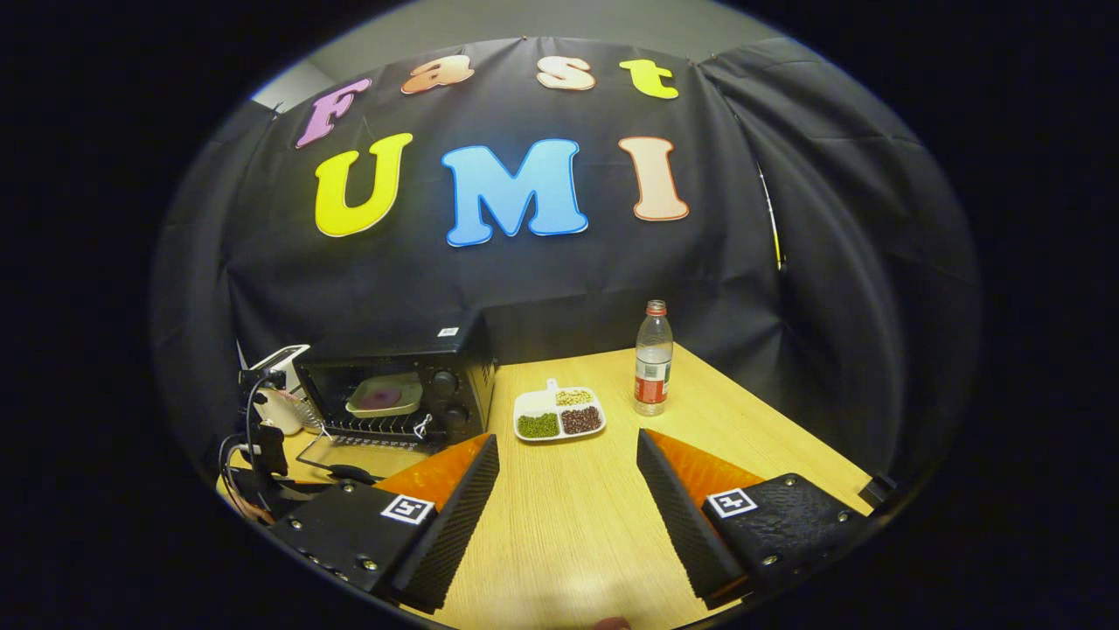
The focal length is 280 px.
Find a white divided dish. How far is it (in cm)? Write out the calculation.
Position in the image: (534, 403)
Edge pixels: (513, 414), (599, 404)
Span in pixels = √((599 − 513)² + (414 − 404)²) = 87 px
Actual span ≈ 15.5 cm
Distance = focal length × actual span ÷ span in pixels = 280 × 15.5 ÷ 87 = 49.9 cm
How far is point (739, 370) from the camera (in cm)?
77.4
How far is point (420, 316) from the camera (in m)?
0.639
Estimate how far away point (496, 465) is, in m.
0.135
